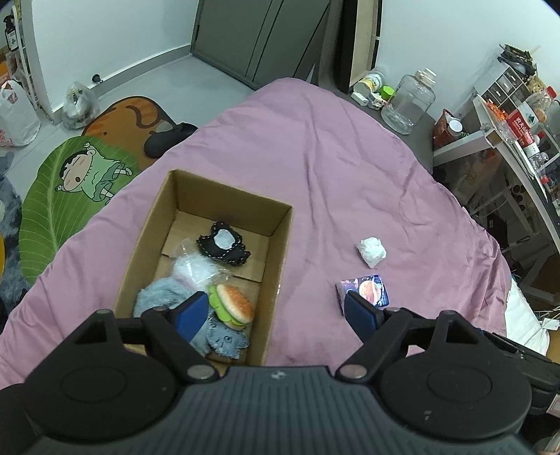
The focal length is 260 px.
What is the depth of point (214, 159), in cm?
40.9
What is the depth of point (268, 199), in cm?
29.4
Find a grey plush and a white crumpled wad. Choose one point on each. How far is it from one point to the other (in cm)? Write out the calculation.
Grey plush: at (158, 298), depth ≈ 24.9 cm
White crumpled wad: at (372, 252), depth ≈ 39.9 cm
Gap across the image ≈ 28.0 cm
Depth gap = 39.9 − 24.9 = 15.0 cm
Straight-line distance = √(gap across the image² + depth gap²) = √(28.0² + 15.0²) = 31.8 cm
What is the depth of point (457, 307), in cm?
43.3
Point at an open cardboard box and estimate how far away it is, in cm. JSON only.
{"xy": [280, 245], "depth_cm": 29.9}
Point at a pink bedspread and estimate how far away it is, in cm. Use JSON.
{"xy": [350, 168], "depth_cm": 49.3}
